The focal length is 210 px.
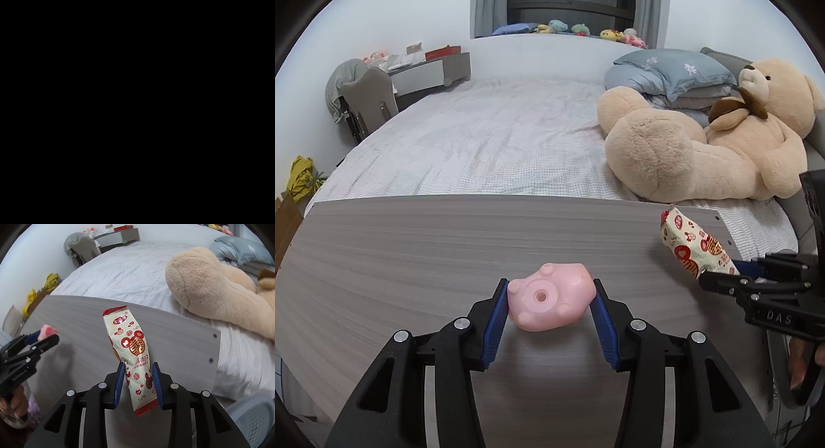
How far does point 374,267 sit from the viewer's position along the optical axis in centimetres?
16.8

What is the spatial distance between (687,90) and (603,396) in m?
1.083

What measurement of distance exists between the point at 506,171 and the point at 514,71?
1349 millimetres

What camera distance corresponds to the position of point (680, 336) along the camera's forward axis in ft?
0.471

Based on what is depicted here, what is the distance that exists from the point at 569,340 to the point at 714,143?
0.794m

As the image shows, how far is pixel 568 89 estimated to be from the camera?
106.0 centimetres

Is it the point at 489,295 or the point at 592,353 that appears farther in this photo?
the point at 489,295

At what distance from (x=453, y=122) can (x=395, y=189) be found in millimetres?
398

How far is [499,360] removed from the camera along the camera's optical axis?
13.1cm

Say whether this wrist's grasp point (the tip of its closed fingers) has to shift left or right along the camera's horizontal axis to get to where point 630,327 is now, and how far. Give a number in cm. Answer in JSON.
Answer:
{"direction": "right", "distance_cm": 3.1}

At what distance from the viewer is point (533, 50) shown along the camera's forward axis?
1.122m

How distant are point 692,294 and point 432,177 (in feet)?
1.724

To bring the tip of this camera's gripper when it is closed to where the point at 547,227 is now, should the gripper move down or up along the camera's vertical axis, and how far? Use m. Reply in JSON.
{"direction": "up", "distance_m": 0.039}

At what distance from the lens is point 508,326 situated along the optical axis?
0.491 feet

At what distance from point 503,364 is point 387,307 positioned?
122 mm

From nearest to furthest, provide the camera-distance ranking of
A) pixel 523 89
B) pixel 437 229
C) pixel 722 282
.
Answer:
pixel 722 282 → pixel 437 229 → pixel 523 89

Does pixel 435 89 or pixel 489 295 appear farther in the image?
pixel 435 89

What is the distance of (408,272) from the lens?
0.171 meters

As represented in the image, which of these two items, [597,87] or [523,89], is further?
[597,87]

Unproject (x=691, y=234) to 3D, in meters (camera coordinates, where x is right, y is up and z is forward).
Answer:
(0.125, -0.004, 0.158)

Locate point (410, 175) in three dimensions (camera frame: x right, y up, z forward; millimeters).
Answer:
(-352, 139, 432)

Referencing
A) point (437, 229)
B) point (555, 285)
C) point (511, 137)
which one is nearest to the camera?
point (555, 285)

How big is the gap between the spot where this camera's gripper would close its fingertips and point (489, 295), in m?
0.065

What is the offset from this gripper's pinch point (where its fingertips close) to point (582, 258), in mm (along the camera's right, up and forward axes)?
(29, 9, 64)

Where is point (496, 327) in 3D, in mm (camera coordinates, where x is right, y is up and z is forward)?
(-23, -41, 82)

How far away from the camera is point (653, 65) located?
72.3cm

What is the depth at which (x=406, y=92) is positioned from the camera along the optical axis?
3.125 feet
